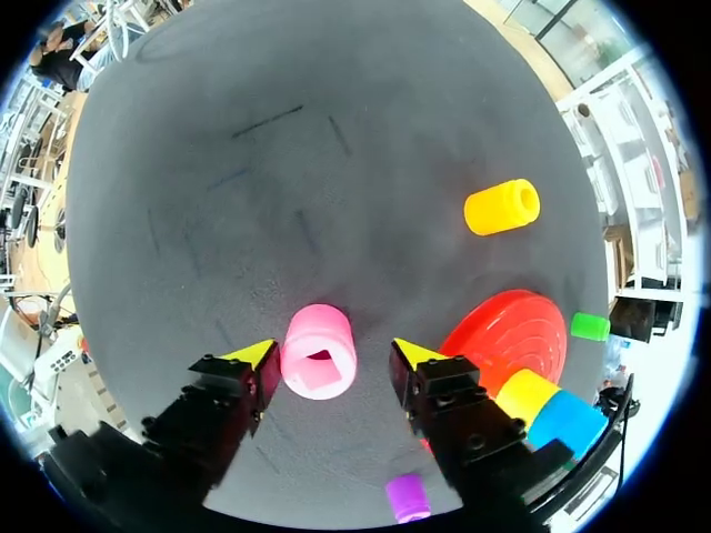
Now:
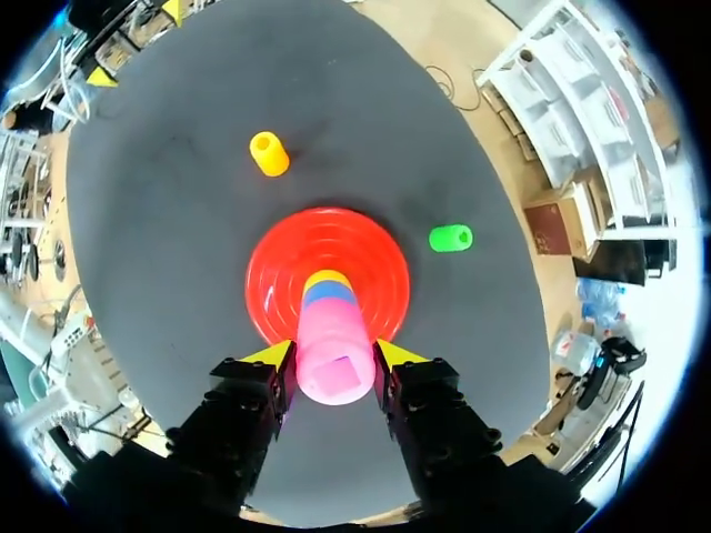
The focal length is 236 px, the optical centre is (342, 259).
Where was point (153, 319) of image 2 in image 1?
hidden
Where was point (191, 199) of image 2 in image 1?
[336, 232]
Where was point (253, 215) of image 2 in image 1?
[453, 290]
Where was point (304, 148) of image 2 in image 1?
hidden
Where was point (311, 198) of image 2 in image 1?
[518, 276]
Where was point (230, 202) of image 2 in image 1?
[419, 260]
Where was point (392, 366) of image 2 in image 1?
on the gripper
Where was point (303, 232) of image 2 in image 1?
[523, 328]
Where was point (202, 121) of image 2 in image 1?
[357, 94]
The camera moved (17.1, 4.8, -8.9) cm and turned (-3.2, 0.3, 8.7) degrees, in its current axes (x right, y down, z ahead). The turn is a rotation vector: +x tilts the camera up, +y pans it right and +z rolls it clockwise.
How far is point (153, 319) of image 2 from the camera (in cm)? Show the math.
In image 1: hidden, so can't triangulate
Depth ≈ 23.7 cm
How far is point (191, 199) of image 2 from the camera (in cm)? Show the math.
In image 1: (336, 232)
Lens distortion: too large to triangulate
Depth ≈ 23.1 cm
